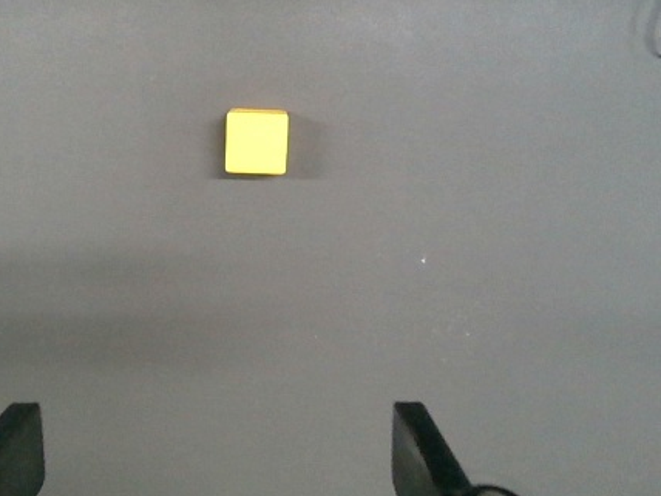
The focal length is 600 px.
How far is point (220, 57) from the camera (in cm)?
52.8
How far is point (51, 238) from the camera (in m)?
0.568
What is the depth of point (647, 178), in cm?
53.8
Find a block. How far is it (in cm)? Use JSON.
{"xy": [257, 141], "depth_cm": 49.6}
